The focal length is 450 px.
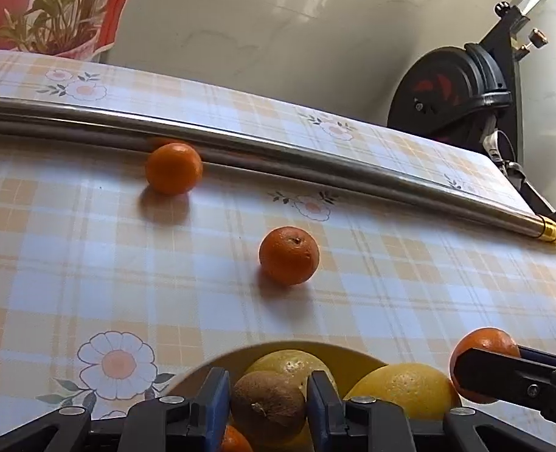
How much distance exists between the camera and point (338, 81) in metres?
1.570

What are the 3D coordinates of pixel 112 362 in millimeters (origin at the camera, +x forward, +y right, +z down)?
(205, -81, 65)

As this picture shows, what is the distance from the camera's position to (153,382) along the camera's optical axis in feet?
0.675

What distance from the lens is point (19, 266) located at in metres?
0.220

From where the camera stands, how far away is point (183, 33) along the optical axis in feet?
4.273

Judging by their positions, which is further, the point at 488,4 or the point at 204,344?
the point at 488,4

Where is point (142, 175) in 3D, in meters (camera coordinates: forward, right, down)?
(0.315, -0.096, -0.037)

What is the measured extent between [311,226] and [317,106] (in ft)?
4.430

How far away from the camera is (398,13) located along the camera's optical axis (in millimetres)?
1418

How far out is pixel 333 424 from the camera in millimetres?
101

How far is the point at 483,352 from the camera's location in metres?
0.174

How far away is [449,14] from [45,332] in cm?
165.6

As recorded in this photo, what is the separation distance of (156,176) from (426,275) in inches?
8.86

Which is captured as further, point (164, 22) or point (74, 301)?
point (164, 22)

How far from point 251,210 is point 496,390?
0.709 ft

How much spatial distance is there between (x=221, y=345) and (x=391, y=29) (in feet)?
4.914

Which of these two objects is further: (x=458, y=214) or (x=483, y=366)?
(x=458, y=214)

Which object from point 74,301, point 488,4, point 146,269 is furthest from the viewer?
point 488,4

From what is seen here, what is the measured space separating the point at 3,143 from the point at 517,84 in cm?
119.2

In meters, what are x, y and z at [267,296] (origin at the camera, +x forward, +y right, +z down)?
(0.277, -0.006, 0.043)

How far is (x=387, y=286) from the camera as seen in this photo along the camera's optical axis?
0.330m

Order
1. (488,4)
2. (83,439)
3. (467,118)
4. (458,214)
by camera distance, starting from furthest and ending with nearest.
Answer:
1. (488,4)
2. (467,118)
3. (458,214)
4. (83,439)

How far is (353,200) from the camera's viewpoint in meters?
0.401
